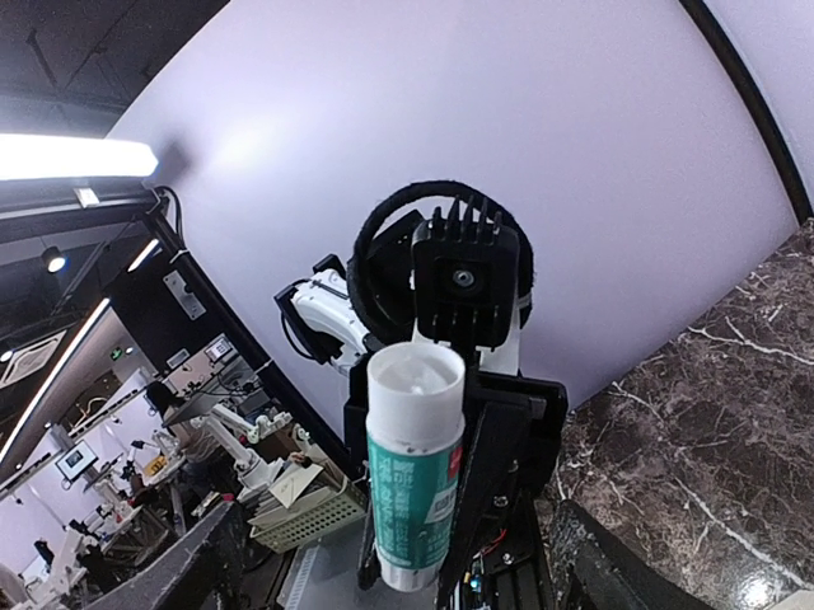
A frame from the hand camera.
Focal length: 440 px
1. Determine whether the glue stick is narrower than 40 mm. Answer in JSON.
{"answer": true}
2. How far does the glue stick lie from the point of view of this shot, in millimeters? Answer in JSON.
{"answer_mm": 92}
